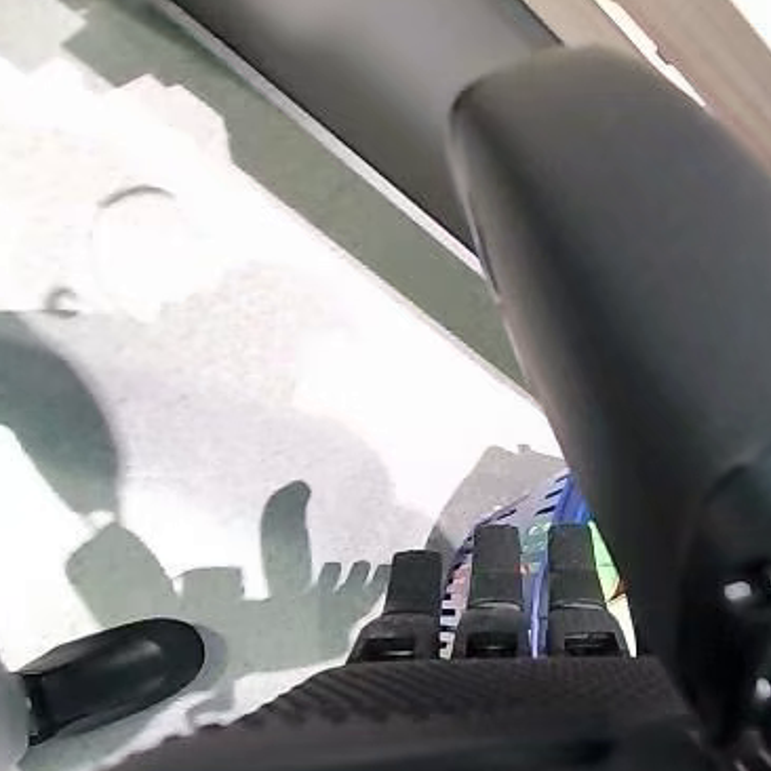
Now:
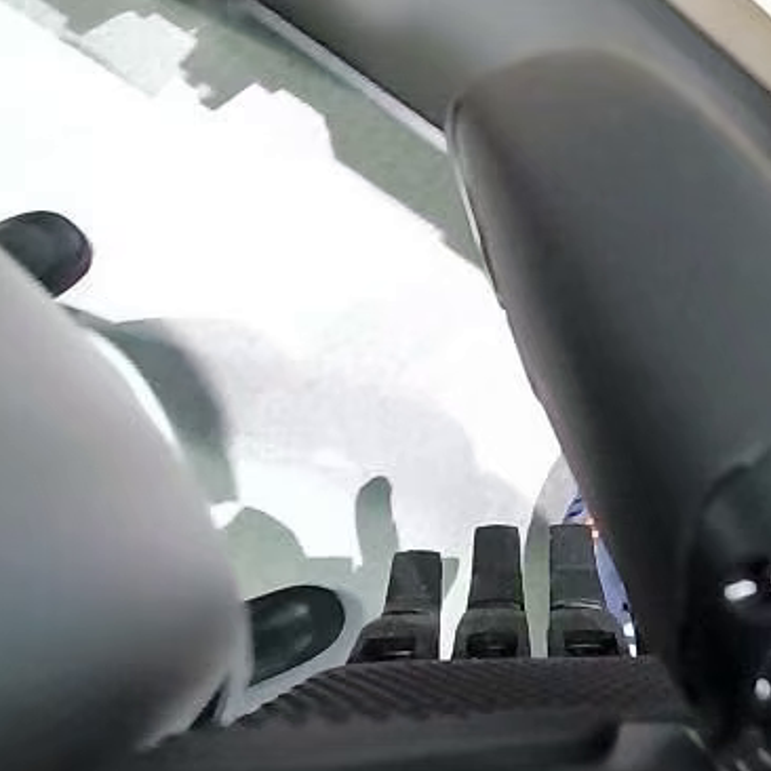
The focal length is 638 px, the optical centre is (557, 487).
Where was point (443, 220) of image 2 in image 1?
[347, 237]
